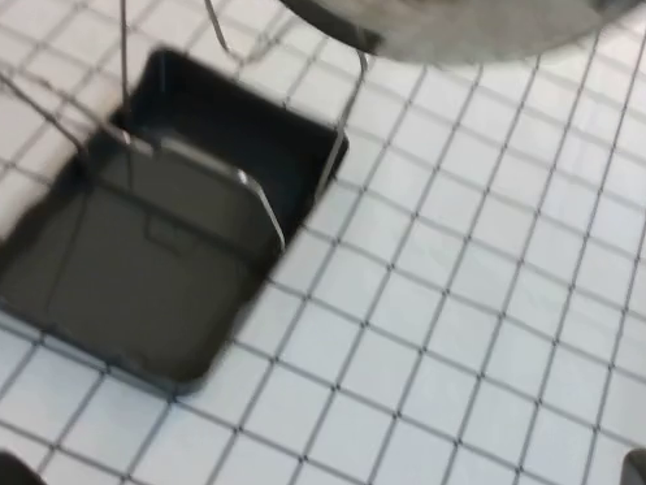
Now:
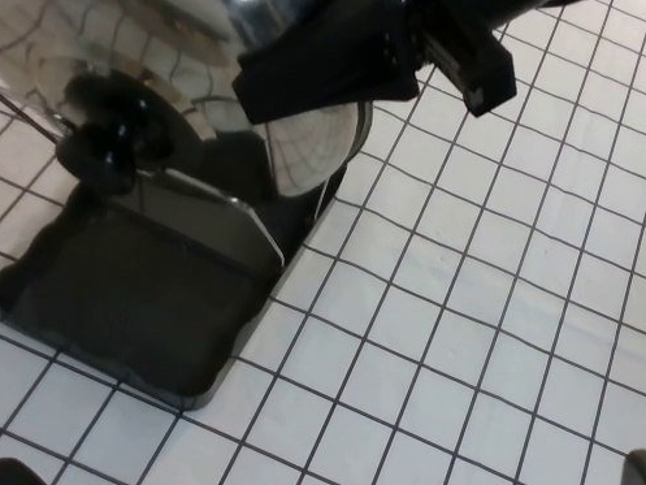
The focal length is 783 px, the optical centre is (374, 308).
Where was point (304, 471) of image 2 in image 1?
[303, 458]
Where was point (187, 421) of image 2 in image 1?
[180, 407]
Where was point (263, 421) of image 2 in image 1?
[259, 408]
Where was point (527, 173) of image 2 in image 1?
[531, 157]
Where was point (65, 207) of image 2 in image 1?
[51, 186]
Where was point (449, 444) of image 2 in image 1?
[451, 431]
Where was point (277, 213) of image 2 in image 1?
[277, 194]
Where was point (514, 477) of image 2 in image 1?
[517, 465]
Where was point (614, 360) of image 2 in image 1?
[619, 348]
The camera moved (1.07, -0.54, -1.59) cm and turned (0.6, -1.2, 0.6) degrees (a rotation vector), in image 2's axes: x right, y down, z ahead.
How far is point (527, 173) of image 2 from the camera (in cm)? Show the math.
Match in image 1: (531, 157)
Lens distortion: small
Corrected for the turn = (531, 157) rotated by (-0.6, 1.2, -0.6) degrees = (546, 163)
Parallax in x = 546 - 527 = 19 px
Pixels from centre = 546 - 374 = 172 px
Depth = (focal length · move right - pixels from centre · move ahead) / parallax = (783 · 1.07 - 172 · (-1.59)) / 19 = (837.81 - (-273.48)) / 19 = 1111.29 / 19 = 58.5 cm
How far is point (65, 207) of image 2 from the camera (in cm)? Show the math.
Match in image 1: (51, 186)
Lens distortion: small
Corrected for the turn = (51, 186) rotated by (-0.6, 1.2, -0.6) degrees = (69, 199)
Parallax in y = 199 - 207 = -8 px, too small to triangulate
Depth by eye ≈ 50.0 cm
